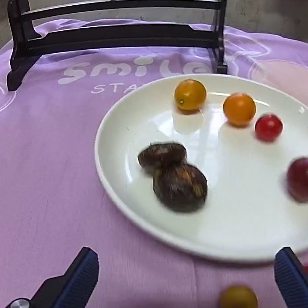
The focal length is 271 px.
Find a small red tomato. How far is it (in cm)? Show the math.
Pixel: (267, 126)
Edges: (258, 118), (277, 137)
Size in pixels = sqrt((277 - 258)^2 + (137 - 118)^2) = 27 px
Physical size ≈ 3.0 cm
Distance = focal length * physical size / size in pixels = 271 * 3.0 / 27 = 30.1 cm
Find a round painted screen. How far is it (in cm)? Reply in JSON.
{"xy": [118, 2], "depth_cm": 34.3}
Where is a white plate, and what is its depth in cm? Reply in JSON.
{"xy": [233, 240], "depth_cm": 21.4}
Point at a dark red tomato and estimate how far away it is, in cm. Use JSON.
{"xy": [307, 178], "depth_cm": 22.1}
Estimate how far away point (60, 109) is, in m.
0.313
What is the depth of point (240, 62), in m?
0.427
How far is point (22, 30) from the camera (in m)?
0.352
